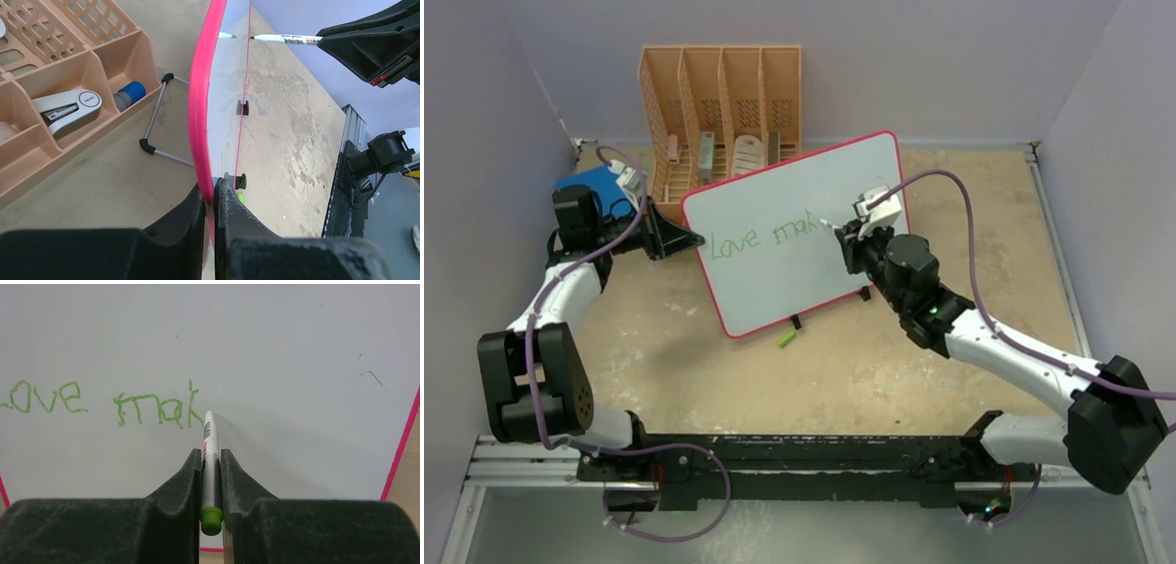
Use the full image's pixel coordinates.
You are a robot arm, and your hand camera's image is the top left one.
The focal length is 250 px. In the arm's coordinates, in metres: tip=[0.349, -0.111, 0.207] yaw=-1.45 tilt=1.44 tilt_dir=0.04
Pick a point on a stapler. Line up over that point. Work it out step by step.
Stapler: at (68, 108)
Going straight down, the gripper lands at: (127, 244)
Gap right in the image ≈ -0.101 m
Gap up in the image ≈ 0.115 m
Image right, in the arm's axes = (cos(yaw), sin(yaw)) = (cos(-1.45), sin(-1.45)) = (0.121, -0.993)
Image up, in the arm's axes = (-sin(yaw), cos(yaw)) = (0.993, 0.121)
Move = gap right × image right + gap up × image up = -0.101 × (0.121, -0.993) + 0.115 × (0.993, 0.121) = (0.102, 0.114) m
New position = tip + move = (0.349, -0.111) + (0.102, 0.114) = (0.451, 0.003) m
Length of the move = √(0.102² + 0.114²) = 0.153 m
Lined up already (within 0.02 m)? 0.153 ≥ 0.02, so no
